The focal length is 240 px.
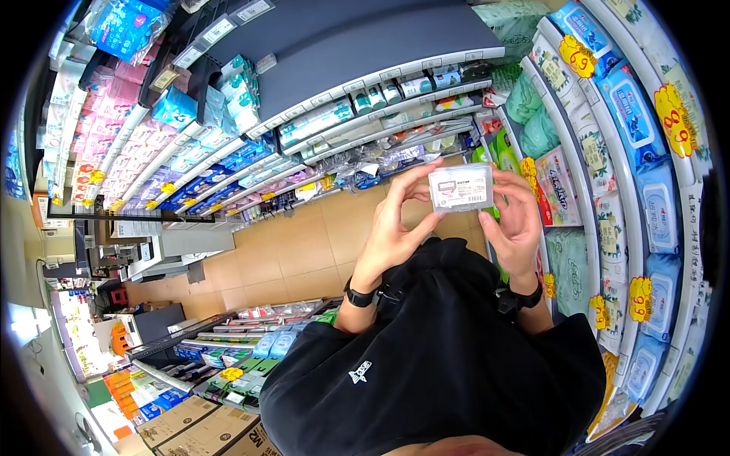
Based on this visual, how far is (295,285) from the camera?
72.26 inches

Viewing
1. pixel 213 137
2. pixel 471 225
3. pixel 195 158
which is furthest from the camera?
pixel 471 225

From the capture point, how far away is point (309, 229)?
1.794m

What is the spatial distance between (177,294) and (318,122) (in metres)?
2.925

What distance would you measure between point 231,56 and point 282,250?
1476 mm

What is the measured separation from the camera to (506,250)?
0.850 feet

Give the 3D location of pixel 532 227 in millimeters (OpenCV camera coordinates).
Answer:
(211, 0, 233)

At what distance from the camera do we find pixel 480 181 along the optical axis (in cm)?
25.0

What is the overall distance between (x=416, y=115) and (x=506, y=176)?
2.629ft

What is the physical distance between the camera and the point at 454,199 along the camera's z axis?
269 mm

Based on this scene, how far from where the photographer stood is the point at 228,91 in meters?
0.601

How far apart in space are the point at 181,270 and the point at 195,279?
22.0 centimetres

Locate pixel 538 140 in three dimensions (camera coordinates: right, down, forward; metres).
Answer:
(0.579, -0.282, 0.567)

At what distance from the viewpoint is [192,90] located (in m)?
0.507

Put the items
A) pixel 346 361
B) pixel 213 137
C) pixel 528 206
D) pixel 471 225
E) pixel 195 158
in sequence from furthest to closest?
1. pixel 471 225
2. pixel 195 158
3. pixel 213 137
4. pixel 346 361
5. pixel 528 206

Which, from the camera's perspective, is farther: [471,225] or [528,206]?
[471,225]

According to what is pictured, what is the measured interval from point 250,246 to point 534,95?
6.860ft

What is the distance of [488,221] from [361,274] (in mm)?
193

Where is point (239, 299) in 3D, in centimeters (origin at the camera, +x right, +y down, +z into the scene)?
(-114.7, 67.8, 193.9)

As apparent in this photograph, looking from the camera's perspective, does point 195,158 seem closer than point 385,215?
No

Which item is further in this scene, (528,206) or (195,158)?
(195,158)

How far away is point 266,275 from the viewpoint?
74.02 inches

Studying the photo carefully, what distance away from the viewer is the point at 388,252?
1.007 feet
